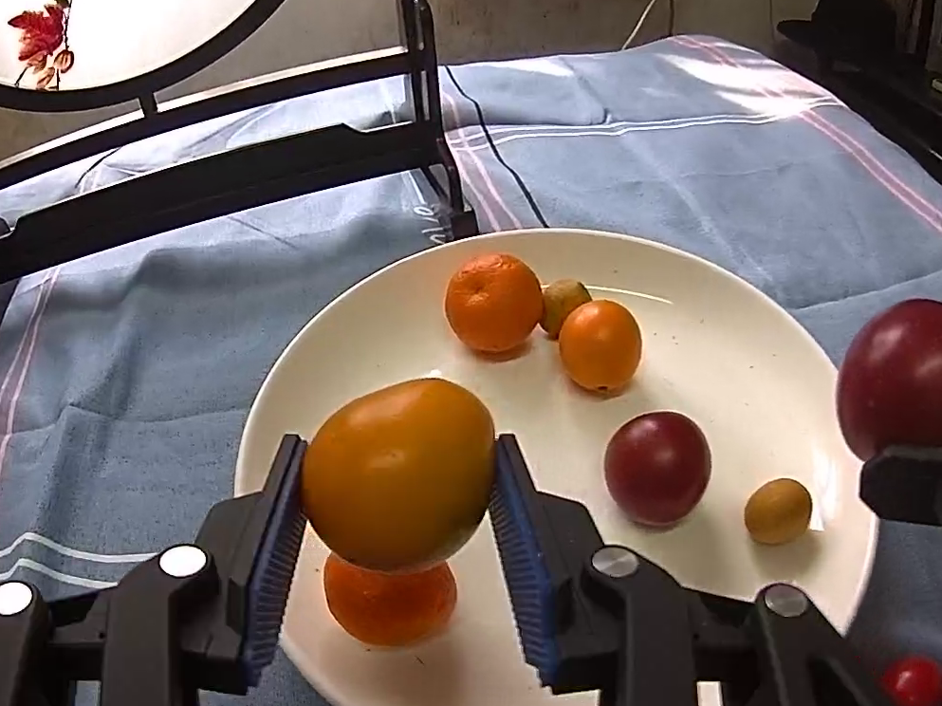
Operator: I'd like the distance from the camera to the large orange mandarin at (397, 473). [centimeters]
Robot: 9.8 cm
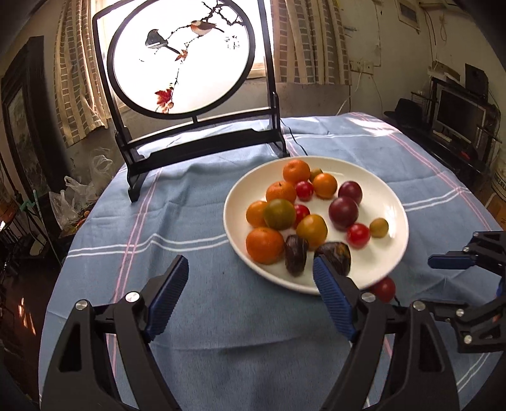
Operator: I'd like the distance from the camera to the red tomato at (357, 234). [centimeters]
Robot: 20.0 cm
